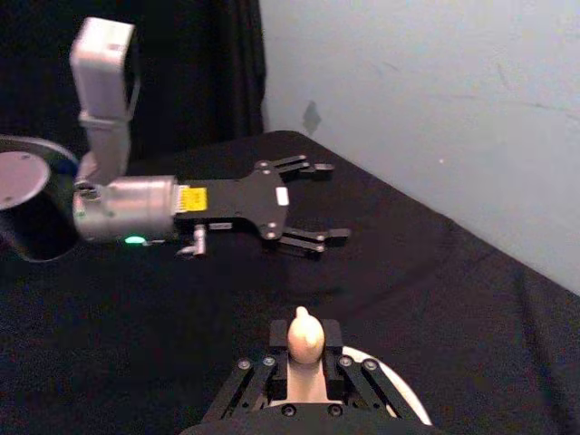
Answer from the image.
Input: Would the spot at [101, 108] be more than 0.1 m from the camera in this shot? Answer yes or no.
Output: Yes.
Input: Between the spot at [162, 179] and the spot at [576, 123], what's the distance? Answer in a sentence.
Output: The spot at [162, 179] and the spot at [576, 123] sit about 39.1 cm from each other.
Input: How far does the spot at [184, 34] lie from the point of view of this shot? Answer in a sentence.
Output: The range from the camera to the spot at [184, 34] is 79.2 cm.
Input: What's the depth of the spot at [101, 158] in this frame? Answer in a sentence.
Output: In this image, the depth of the spot at [101, 158] is roughly 23.6 cm.
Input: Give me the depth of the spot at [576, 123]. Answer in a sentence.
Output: The spot at [576, 123] is at a depth of 34.2 cm.
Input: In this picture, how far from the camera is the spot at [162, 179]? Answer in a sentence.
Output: In camera coordinates, the spot at [162, 179] has a depth of 29.8 cm.
